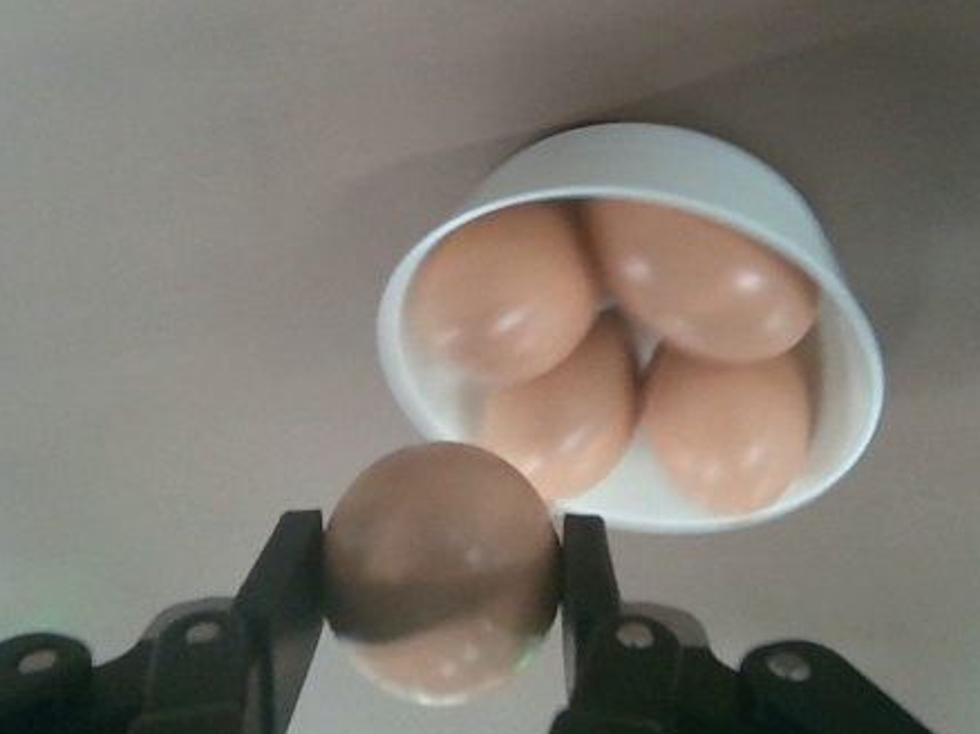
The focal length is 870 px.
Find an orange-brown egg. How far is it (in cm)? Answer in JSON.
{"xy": [439, 569], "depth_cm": 13.7}
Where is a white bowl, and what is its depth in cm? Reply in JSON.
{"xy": [676, 148], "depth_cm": 18.9}
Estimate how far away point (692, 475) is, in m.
0.214
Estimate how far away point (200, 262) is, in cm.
28.8
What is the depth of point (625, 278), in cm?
18.9
